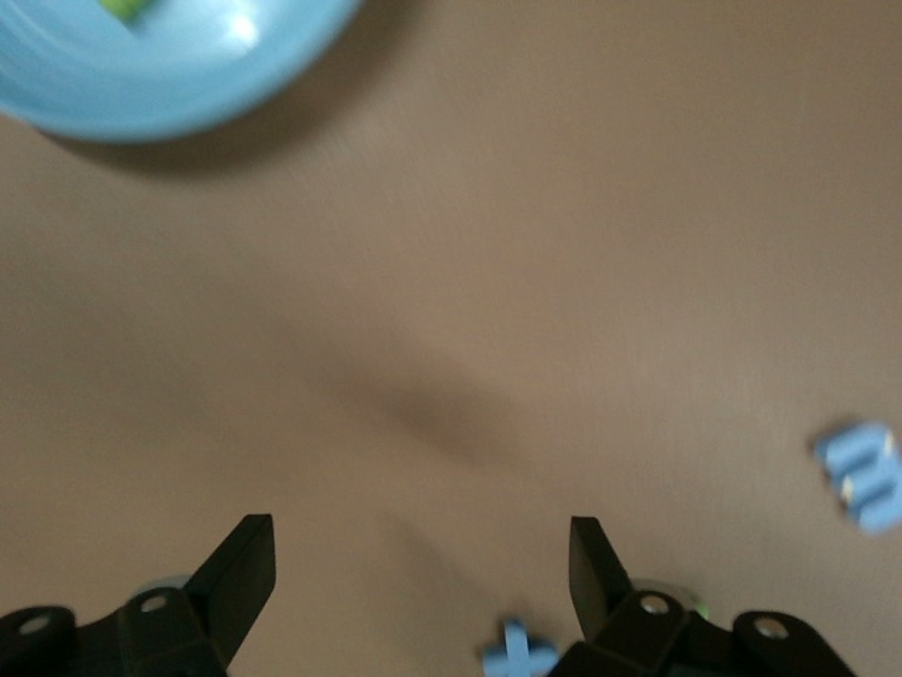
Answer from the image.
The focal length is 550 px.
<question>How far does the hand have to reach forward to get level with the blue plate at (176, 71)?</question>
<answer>4.5 centimeters</answer>
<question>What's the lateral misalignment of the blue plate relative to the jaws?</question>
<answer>left: 9.0 centimeters</answer>
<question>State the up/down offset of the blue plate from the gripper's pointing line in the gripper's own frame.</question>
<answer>up: 15.8 centimeters</answer>
